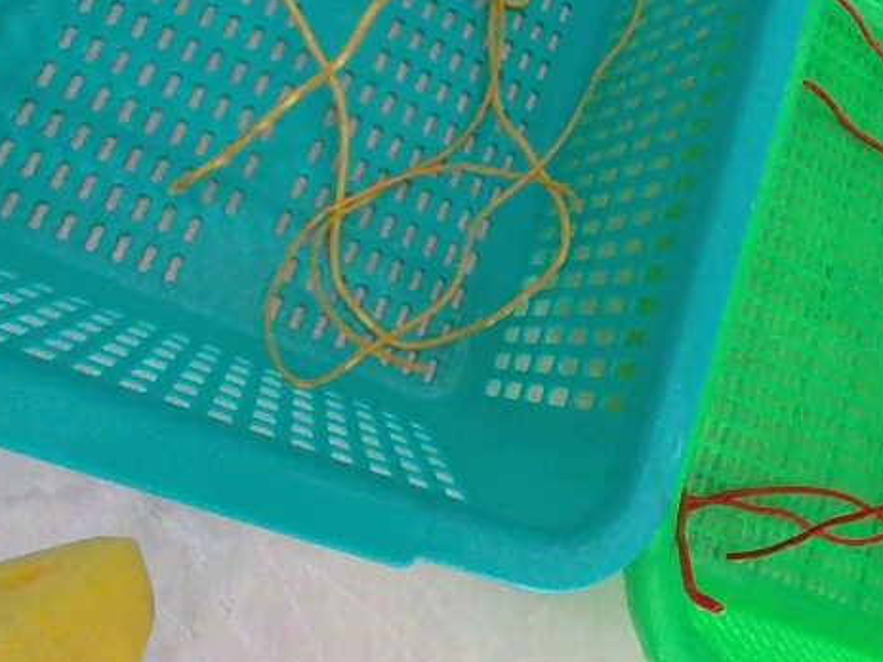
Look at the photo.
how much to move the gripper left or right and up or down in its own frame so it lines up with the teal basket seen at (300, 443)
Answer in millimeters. 54 mm to the left / 41 mm down
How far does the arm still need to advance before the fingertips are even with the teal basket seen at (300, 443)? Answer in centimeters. 8.1 cm
